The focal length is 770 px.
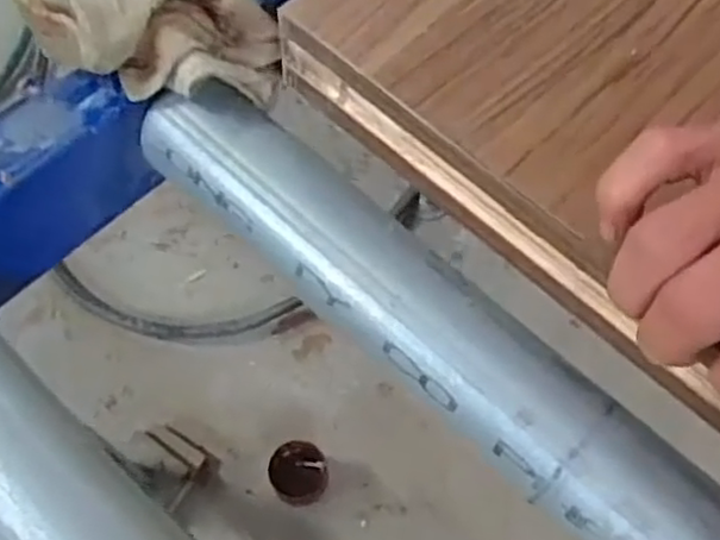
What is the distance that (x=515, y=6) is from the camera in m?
0.34

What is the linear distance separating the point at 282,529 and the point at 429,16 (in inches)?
25.75

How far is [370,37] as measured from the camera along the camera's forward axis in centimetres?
33.0

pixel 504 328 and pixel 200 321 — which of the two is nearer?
pixel 504 328

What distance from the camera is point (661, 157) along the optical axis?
0.25m

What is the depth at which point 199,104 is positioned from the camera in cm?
37.9

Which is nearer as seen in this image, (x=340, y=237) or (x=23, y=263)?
(x=340, y=237)

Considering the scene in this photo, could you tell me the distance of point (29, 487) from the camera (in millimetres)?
299

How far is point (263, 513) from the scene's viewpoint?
0.85 meters

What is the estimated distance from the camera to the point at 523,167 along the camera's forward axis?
0.992ft

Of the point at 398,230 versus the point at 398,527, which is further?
the point at 398,527

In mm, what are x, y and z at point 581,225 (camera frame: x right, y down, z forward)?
(84, -17, 292)

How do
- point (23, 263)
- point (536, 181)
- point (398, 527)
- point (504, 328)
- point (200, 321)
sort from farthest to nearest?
point (200, 321)
point (398, 527)
point (23, 263)
point (504, 328)
point (536, 181)

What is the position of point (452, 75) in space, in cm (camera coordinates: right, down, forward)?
(3.9, -8.2, 32.1)

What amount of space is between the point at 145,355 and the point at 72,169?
56.7 cm

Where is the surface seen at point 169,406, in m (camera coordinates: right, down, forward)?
(-0.221, 0.158, 0.909)

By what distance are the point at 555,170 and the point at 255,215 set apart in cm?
14.1

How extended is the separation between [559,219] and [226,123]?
173 mm

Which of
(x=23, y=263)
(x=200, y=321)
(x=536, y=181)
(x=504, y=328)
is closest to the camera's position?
(x=536, y=181)

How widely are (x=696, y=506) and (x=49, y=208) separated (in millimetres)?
331

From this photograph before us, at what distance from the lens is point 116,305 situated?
0.95 m

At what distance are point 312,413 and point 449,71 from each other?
63.9cm

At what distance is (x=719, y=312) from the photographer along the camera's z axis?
0.23 m
